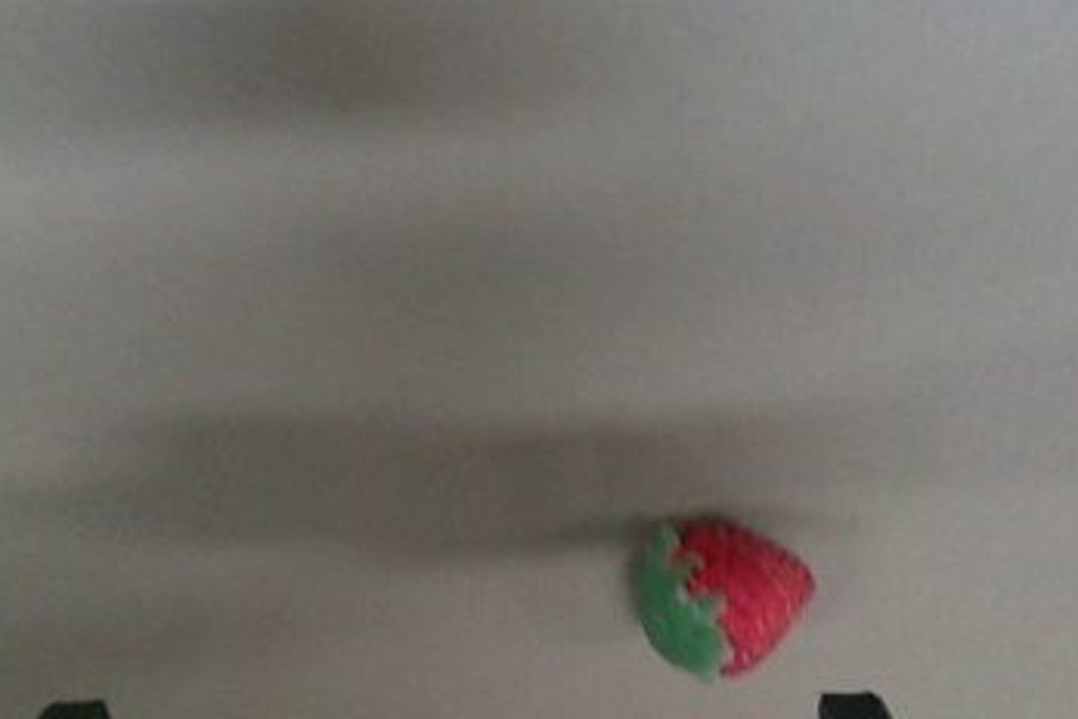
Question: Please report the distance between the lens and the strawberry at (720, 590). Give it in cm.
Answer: Around 23.9 centimeters.

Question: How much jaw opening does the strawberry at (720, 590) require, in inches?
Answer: Looks like 1.3 inches.

